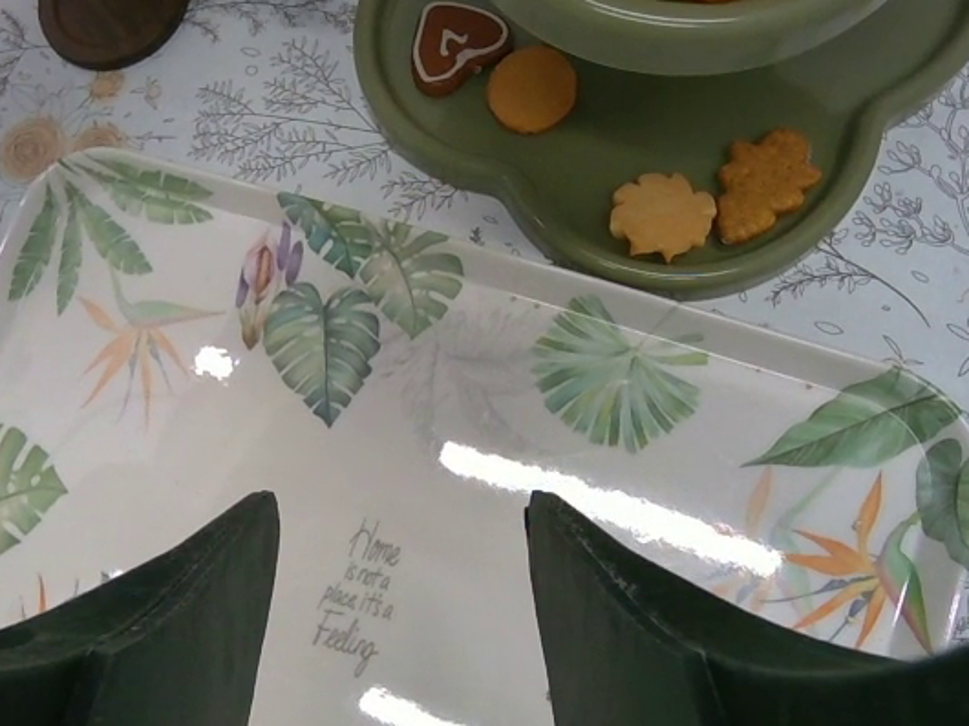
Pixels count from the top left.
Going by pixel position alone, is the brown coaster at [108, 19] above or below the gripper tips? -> above
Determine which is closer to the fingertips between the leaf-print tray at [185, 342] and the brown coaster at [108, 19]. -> the leaf-print tray
